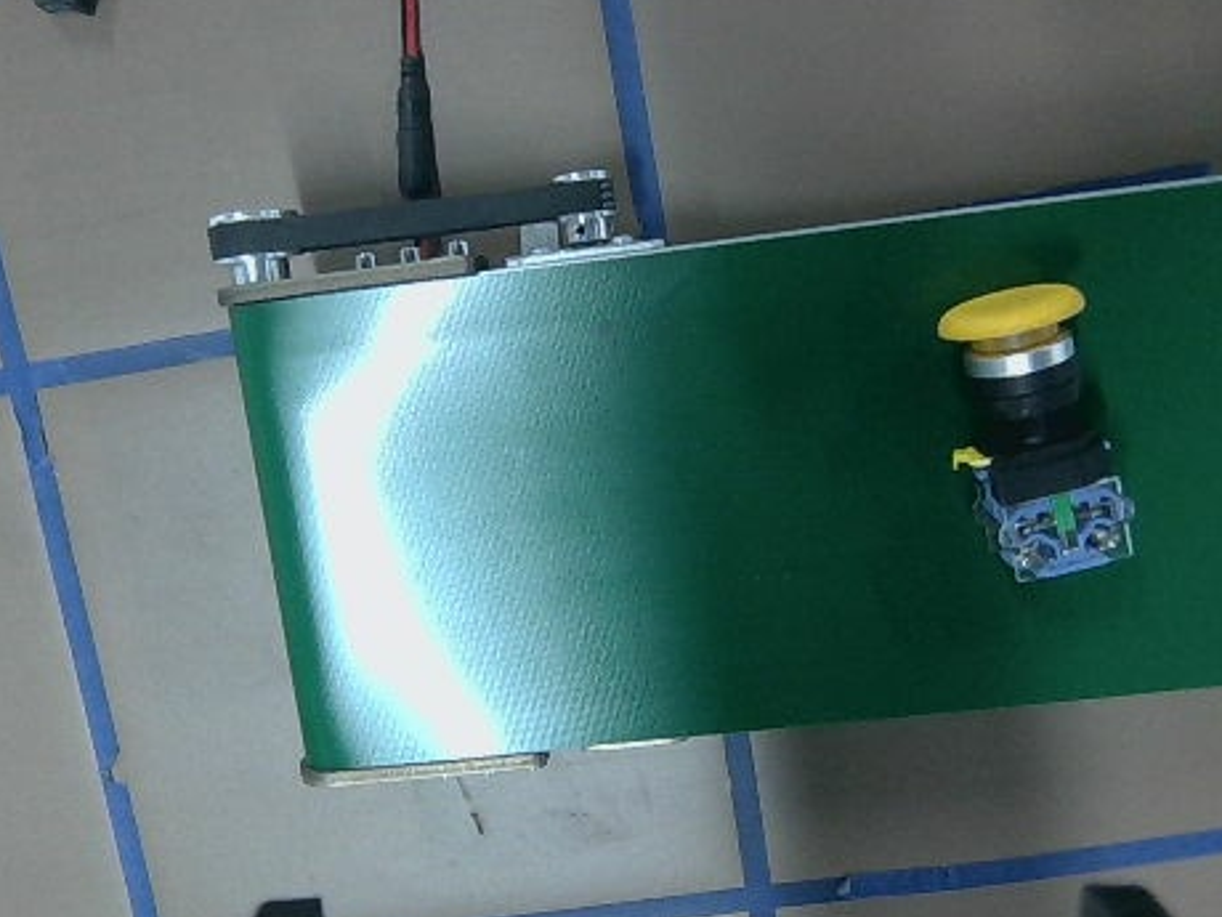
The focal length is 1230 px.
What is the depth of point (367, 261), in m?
0.381
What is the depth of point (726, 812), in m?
0.465
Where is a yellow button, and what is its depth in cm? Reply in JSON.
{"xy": [1010, 312], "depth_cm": 34.7}
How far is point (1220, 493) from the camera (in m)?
0.362
